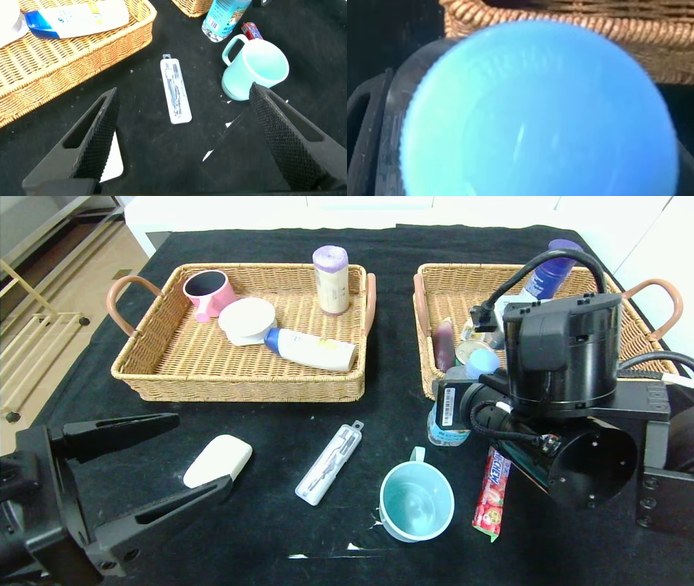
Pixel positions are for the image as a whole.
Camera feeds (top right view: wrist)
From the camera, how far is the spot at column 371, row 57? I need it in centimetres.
21.9
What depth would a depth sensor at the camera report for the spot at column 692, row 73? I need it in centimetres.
22.4
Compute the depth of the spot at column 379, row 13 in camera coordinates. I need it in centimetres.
22.4
